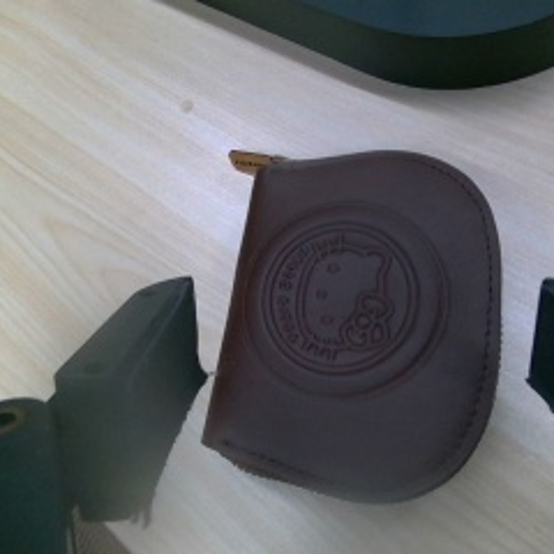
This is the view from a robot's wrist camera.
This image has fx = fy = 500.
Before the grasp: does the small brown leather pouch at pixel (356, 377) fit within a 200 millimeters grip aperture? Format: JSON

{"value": true}

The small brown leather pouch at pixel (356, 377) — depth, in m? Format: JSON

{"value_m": 0.146}

